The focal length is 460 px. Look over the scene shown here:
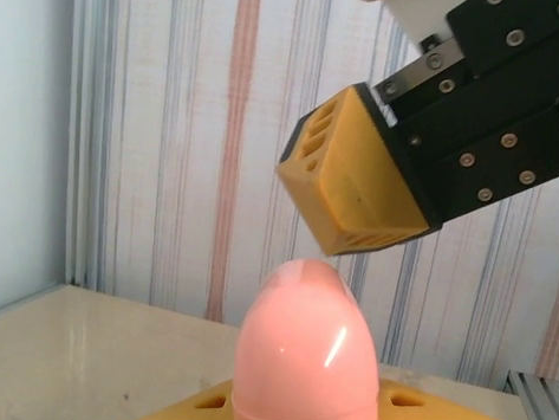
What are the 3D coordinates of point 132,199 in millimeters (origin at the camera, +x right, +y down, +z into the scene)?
(-246, -17, 791)

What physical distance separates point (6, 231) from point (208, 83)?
0.397 meters

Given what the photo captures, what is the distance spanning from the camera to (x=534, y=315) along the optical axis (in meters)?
0.640

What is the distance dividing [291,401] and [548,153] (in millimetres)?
138

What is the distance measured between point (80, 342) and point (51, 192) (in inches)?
13.19

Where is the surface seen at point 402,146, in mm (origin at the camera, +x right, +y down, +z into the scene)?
(48, -25, 177)

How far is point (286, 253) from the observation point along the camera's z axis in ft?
2.400

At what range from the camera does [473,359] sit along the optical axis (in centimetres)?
67.1

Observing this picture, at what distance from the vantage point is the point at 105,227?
0.813 m

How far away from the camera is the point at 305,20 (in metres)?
0.675

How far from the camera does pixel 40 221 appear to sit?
81.3cm

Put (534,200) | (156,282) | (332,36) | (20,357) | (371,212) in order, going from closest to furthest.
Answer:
(371,212), (20,357), (534,200), (332,36), (156,282)

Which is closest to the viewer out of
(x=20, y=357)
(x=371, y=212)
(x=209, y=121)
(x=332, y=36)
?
(x=371, y=212)

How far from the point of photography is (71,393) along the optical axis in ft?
1.620

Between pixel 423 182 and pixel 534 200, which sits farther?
pixel 534 200

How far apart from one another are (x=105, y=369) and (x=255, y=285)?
274 mm

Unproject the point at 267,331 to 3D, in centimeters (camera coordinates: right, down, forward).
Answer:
(-0.2, 1.7, 6.3)

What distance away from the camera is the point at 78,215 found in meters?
0.803

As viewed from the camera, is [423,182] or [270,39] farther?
[270,39]

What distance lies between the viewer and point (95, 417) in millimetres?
461

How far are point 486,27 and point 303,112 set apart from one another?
0.552 meters

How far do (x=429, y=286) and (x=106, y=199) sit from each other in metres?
0.551

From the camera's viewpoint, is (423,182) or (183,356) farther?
(183,356)
